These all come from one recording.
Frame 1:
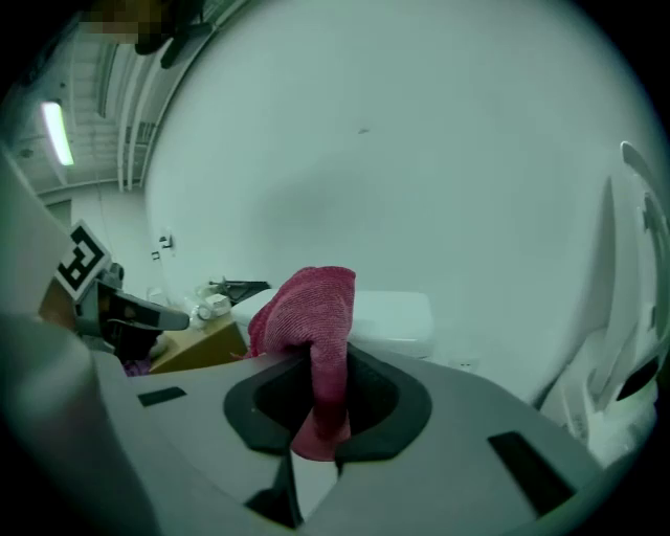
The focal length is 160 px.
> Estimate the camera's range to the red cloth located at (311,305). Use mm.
94 millimeters
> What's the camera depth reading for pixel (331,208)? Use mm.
365 millimeters
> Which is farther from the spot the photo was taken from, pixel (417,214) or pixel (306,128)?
pixel (306,128)
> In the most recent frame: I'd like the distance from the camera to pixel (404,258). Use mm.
318 millimeters
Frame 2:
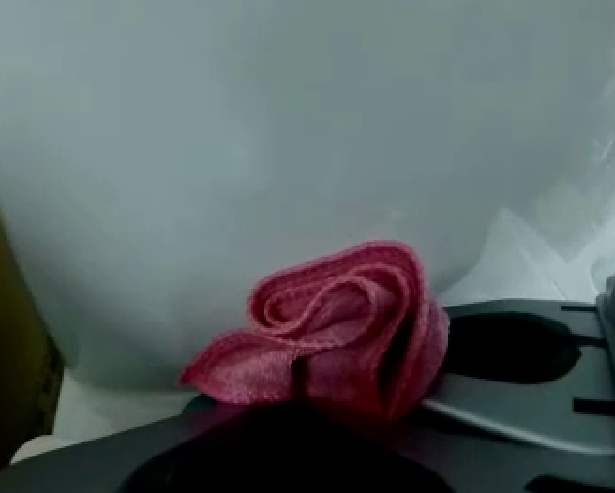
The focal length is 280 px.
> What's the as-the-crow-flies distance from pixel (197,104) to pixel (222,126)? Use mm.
19 millimeters
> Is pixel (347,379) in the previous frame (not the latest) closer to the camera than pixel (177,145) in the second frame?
yes
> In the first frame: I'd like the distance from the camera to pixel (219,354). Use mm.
325 millimeters
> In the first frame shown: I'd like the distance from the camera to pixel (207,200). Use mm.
603 millimeters
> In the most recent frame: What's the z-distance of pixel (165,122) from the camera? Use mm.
145 millimeters
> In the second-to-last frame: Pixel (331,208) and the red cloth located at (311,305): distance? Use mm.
313 millimeters
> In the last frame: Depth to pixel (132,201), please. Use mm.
151 millimeters
